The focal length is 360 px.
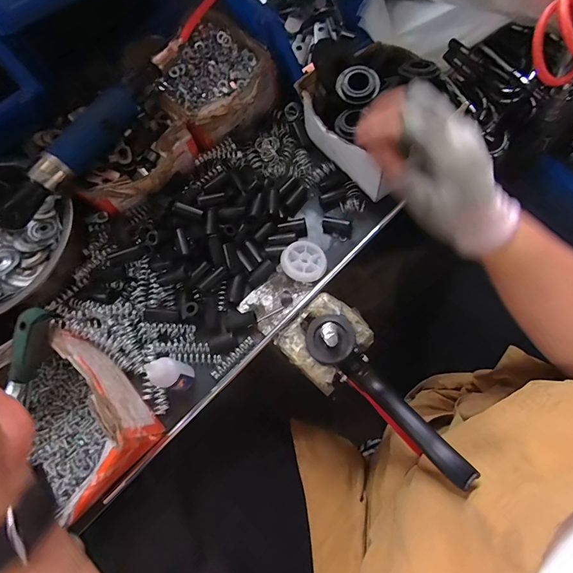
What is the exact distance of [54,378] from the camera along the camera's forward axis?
1.226 ft

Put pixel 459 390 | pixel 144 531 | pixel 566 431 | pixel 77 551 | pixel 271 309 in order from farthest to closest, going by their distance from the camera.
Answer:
pixel 144 531
pixel 459 390
pixel 271 309
pixel 566 431
pixel 77 551

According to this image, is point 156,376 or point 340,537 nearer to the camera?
point 156,376

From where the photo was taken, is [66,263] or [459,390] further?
[459,390]

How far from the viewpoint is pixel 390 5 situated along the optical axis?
0.42m

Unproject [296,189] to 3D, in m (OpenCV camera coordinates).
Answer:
(0.013, -0.120, 0.431)

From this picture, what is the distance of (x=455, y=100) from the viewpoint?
1.225 ft

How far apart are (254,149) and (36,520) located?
0.39 meters

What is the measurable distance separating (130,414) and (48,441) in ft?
0.33

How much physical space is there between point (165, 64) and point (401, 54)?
0.27 metres

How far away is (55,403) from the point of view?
371 millimetres

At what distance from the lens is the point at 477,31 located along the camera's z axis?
37.3 cm

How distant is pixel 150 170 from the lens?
41.6cm

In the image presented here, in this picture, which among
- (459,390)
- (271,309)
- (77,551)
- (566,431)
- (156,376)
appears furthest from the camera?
(459,390)

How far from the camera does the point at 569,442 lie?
0.24 meters

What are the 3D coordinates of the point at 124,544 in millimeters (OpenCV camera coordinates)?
(-300, 477, 725)

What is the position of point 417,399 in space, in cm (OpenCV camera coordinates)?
(20.0, 16.8, 54.8)

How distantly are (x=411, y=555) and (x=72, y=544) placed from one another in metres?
0.21

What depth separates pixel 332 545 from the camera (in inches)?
16.15

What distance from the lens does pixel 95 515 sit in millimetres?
339

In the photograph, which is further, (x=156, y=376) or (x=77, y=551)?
(x=156, y=376)

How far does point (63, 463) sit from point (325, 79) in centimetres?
46.6

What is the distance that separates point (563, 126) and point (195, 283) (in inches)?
21.72
